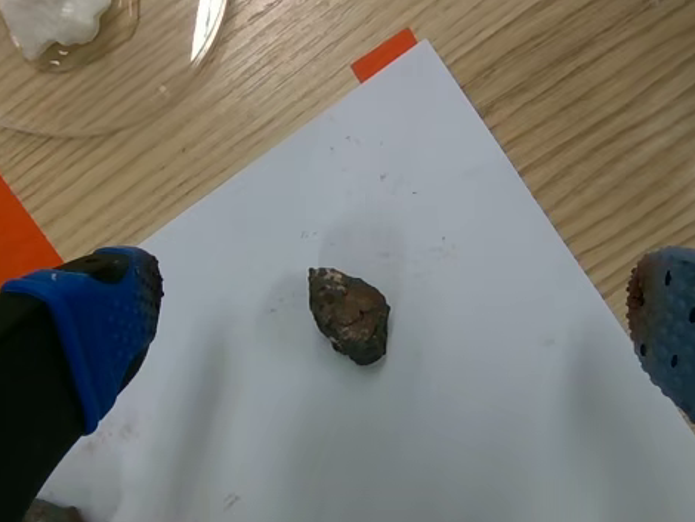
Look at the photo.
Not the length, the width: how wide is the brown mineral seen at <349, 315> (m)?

0.019 meters

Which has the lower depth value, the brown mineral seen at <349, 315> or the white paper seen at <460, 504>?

the brown mineral

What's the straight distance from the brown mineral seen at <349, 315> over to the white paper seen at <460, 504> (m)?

0.067 meters

